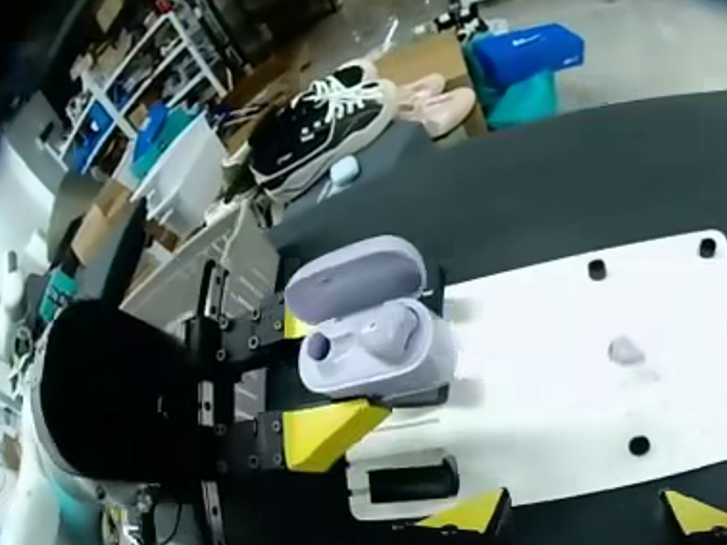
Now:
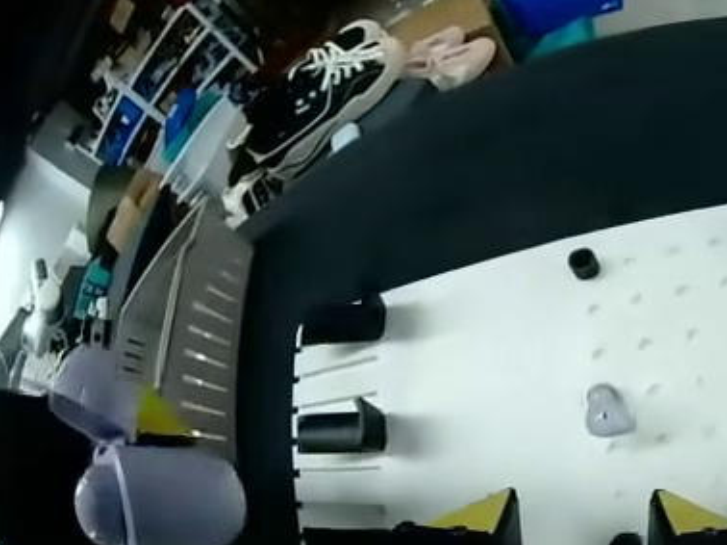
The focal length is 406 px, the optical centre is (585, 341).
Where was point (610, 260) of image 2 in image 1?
[611, 268]
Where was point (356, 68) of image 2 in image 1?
[358, 105]
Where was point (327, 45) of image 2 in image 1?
[329, 79]
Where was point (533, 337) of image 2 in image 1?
[561, 317]
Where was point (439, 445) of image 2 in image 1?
[485, 398]
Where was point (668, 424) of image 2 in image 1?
[658, 368]
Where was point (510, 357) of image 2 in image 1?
[545, 330]
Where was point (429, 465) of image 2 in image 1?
[477, 413]
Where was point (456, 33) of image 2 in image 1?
[438, 80]
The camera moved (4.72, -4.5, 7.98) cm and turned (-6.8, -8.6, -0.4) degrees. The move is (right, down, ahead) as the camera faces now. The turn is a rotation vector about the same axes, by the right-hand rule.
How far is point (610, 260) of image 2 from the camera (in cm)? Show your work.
In image 1: (611, 268)
Lens distortion: small
With the camera's turn undone = (611, 268) rotated by (6.8, 8.6, 0.4) degrees = (676, 215)
Disparity in x = 676 - 610 = 66 px
Pixels from centre = 676 - 585 = 91 px
Depth = (focal length * move right - pixels from centre * move ahead) / disparity = (406 * 4.72 - 91 * 7.98) / 66 = (1916.32 - 726.18) / 66 = 1190.14 / 66 = 18.0 cm
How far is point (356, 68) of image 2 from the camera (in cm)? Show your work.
In image 1: (358, 105)
Lens distortion: too large to triangulate
Depth by eye: about 44.3 cm
